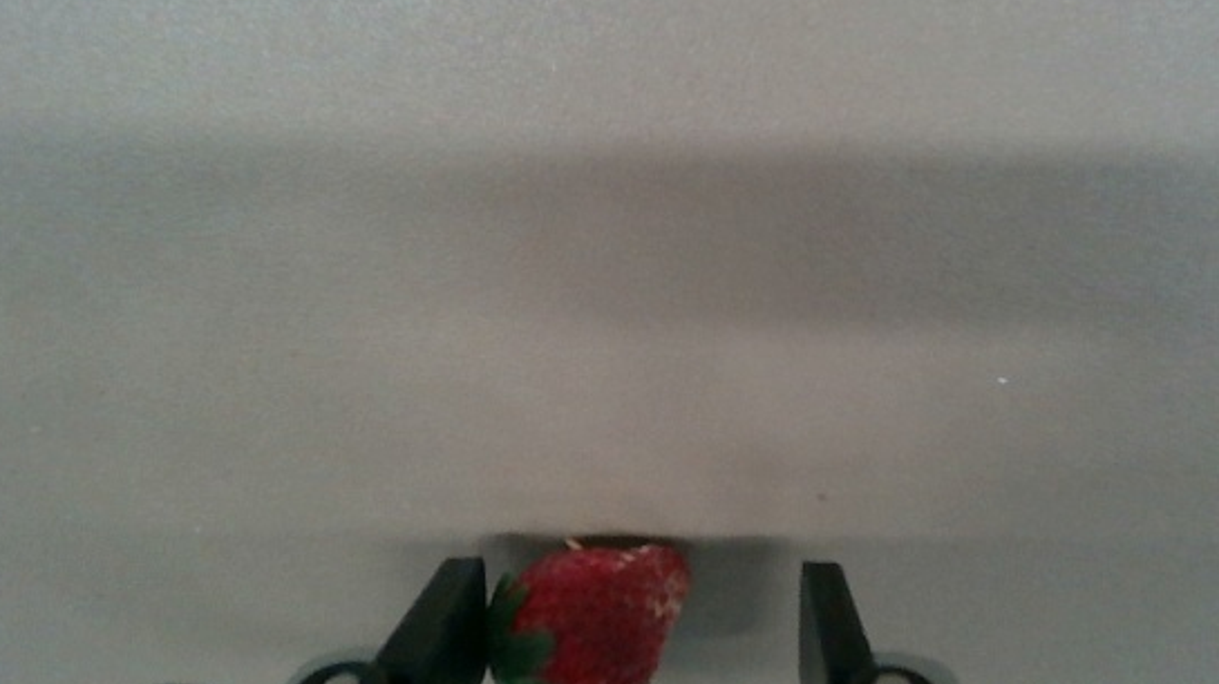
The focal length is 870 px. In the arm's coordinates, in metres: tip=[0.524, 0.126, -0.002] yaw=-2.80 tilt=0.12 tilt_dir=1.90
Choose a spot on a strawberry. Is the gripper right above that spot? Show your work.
Strawberry: pixel (578, 627)
Spot straight below the gripper: (648, 604)
Error right in the image ~ -0.010 m
Error up in the image ~ 0.010 m (measured in the arm's xy plane; from this camera angle, the point appears below the landing spot)
Image right, in the arm's axes = (cos(yaw), sin(yaw)) = (cos(-2.80), sin(-2.80)) = (-0.942, -0.335)
Image up, in the arm's axes = (-sin(yaw), cos(yaw)) = (0.335, -0.942)
Move = error right * image right + error up * image up = -0.010 * (-0.942, -0.335) + 0.010 * (0.335, -0.942) = (0.013, -0.006) m
New position = tip + move = (0.524, 0.126) + (0.013, -0.006) = (0.537, 0.120) m
Length of the move = sqrt(0.013**2 + (-0.006)**2) = 0.014 m
Lined up (within 0.02 m)? 0.014 < 0.02, so yes
